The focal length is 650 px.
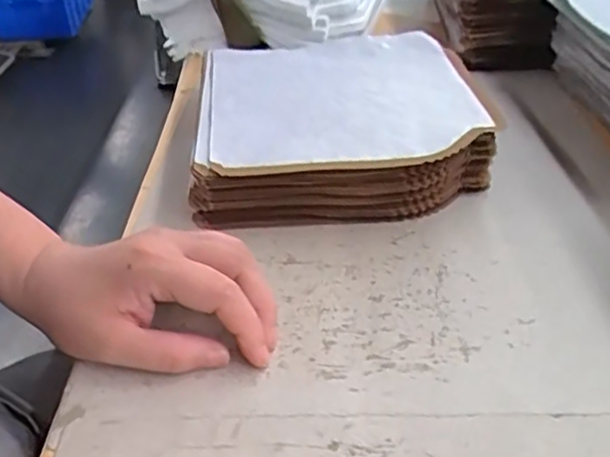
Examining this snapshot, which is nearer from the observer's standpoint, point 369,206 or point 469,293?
point 469,293

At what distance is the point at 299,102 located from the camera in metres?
0.516

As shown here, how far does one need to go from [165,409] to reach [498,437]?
6.33 inches

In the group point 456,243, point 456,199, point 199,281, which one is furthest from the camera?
point 456,199

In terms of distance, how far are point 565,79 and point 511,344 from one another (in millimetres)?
411

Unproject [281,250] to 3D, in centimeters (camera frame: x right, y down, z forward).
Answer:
(-1.5, 1.5, 42.6)

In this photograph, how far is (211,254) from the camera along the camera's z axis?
0.346m

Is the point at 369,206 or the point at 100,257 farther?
the point at 369,206

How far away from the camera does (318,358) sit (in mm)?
350

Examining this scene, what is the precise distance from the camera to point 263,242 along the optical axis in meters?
0.428

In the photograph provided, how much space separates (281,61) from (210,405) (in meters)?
0.374

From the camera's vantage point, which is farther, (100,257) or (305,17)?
(305,17)

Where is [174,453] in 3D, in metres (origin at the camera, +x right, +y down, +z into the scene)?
(-0.060, 0.103, 0.298)

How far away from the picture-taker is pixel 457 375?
340 millimetres

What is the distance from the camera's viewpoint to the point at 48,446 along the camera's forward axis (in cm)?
30.4

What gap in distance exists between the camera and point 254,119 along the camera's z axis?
1.618 ft

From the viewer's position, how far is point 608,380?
33.5 cm

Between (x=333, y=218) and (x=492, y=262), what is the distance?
0.113 metres

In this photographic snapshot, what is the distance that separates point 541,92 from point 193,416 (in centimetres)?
57.8

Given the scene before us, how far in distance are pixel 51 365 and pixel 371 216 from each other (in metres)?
0.251

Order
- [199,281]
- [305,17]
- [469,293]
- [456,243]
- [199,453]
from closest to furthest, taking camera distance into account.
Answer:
[199,453] < [199,281] < [469,293] < [456,243] < [305,17]

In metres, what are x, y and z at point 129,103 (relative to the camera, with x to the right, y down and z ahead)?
(-0.618, -0.440, 2.275)

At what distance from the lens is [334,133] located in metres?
0.464
